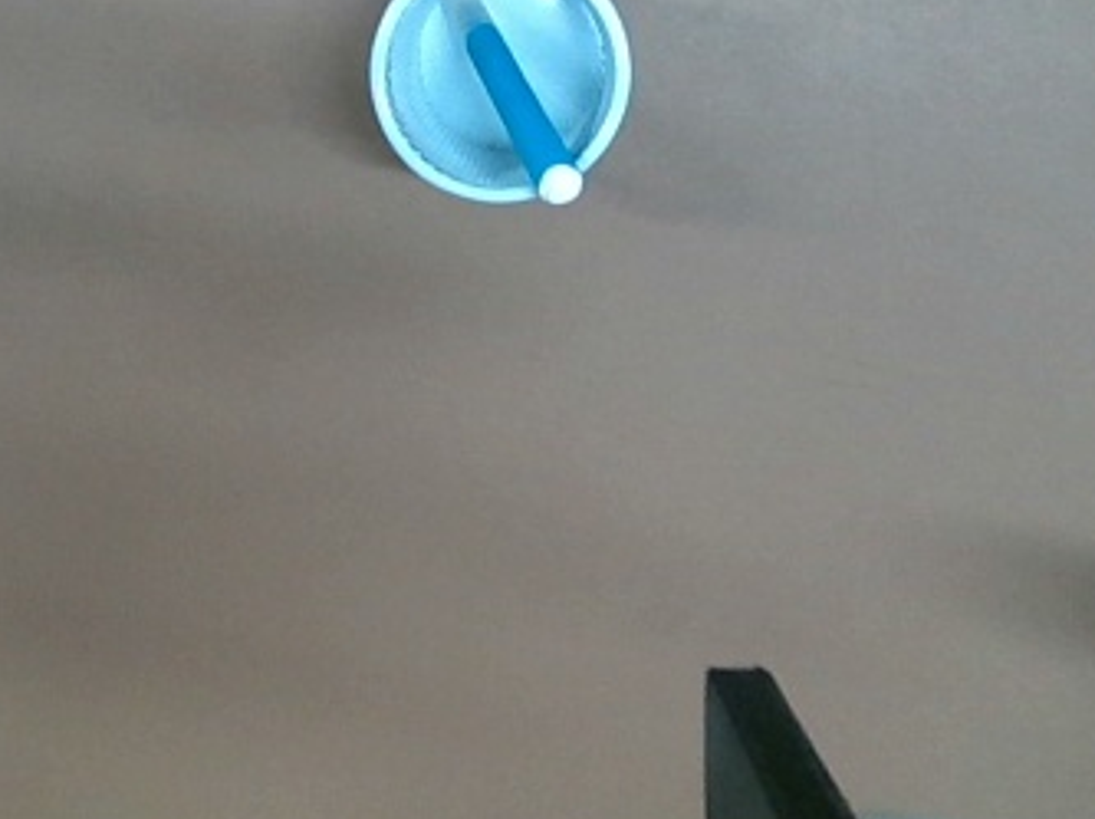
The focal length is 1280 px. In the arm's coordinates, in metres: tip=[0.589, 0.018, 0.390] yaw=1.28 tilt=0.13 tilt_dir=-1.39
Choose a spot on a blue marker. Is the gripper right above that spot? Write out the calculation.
Blue marker: pixel (550, 162)
Where the gripper would land: (488, 215)
Offset right in the image ≈ 0.027 m
Offset up in the image ≈ 0.035 m
Image right, in the arm's axes = (cos(yaw), sin(yaw)) = (cos(1.28), sin(1.28)) = (0.287, 0.958)
Image up, in the arm's axes = (-sin(yaw), cos(yaw)) = (-0.958, 0.287)
Move = offset right × image right + offset up × image up = 0.027 × (0.287, 0.958) + 0.035 × (-0.958, 0.287) = (-0.026, 0.036) m
Goal = tip + move = (0.589, 0.018) + (-0.026, 0.036) = (0.563, 0.054) m
Distance to move = √((-0.026)² + 0.036²) = 0.044 m
Lined up (within 0.02 m)? 0.044 ≥ 0.02, so no
